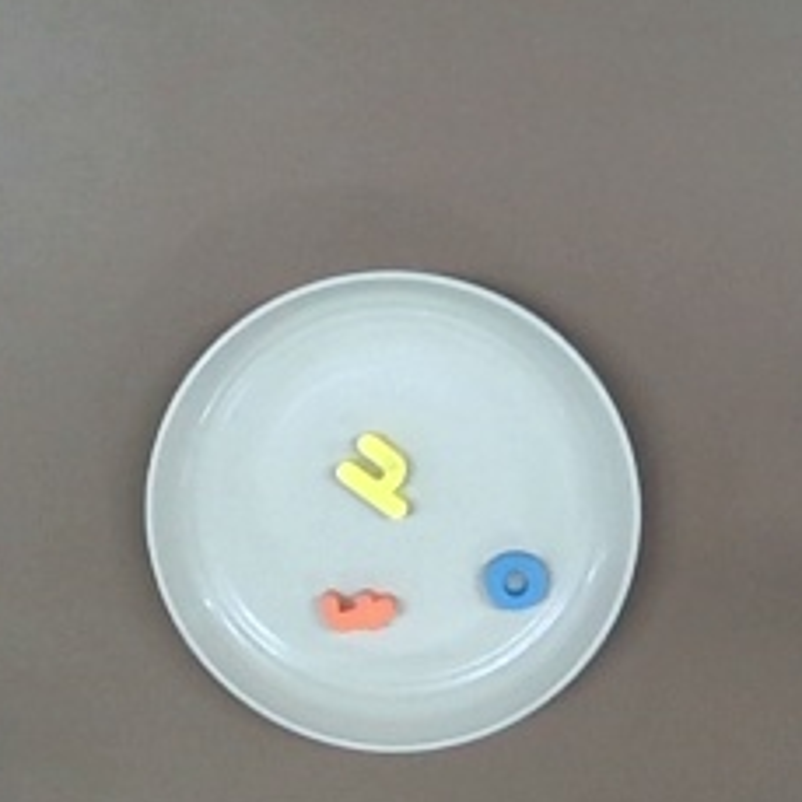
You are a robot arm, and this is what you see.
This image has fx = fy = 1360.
<question>With the gripper opened to 10 centimeters, will the beige plate fit between the fingers? (yes/no)</question>
<answer>No.</answer>
<question>Can you tell how far the beige plate is from the camera in cm? A rough figure will do. Digits only.</question>
<answer>57</answer>
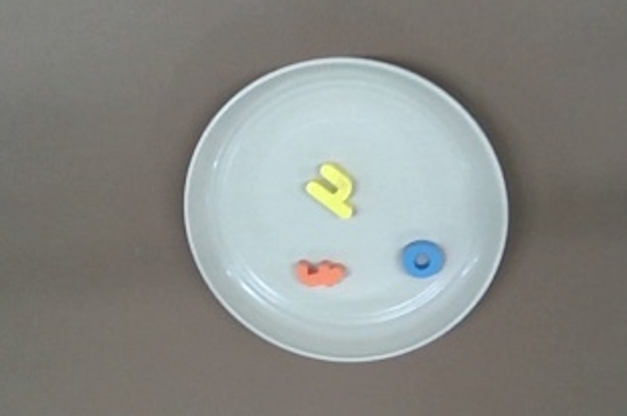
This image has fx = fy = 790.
<question>Can you tell how far the beige plate is from the camera in cm? A rough figure will do. Digits only.</question>
<answer>52</answer>
